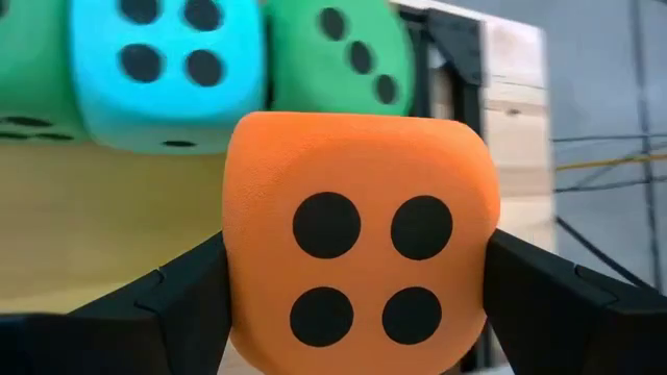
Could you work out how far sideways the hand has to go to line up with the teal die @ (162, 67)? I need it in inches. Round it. 3 inches left
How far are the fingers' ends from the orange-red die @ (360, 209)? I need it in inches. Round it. 1 inch
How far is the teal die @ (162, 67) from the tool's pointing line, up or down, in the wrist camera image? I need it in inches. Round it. 2 inches up
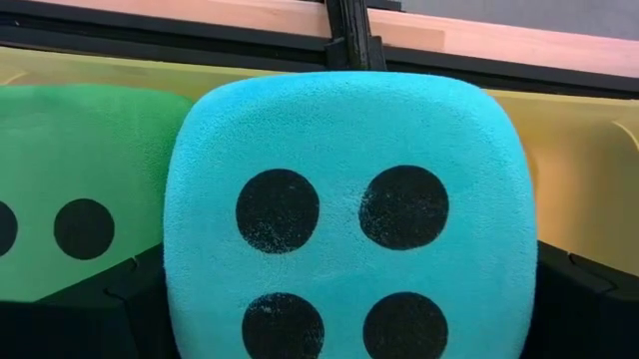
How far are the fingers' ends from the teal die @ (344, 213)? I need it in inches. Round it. 2 inches
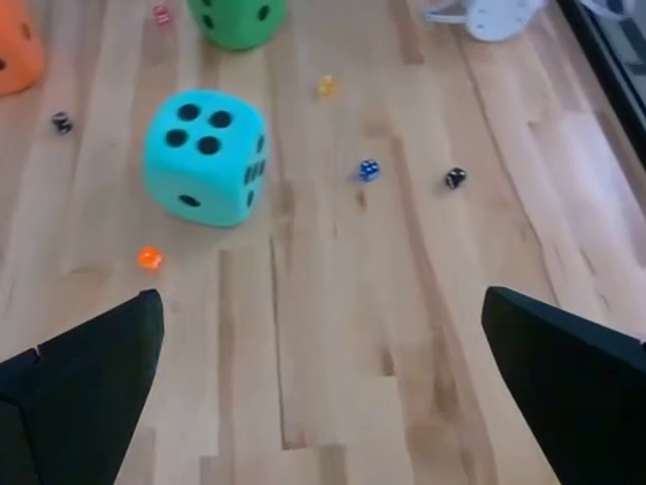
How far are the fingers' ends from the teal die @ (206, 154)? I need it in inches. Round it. 9 inches
